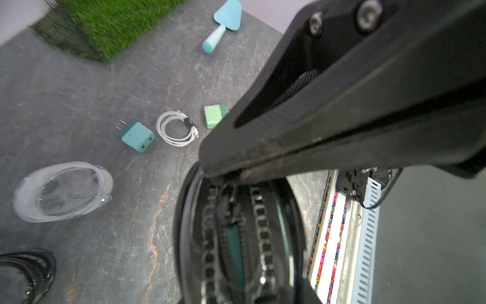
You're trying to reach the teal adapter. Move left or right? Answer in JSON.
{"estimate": "left"}
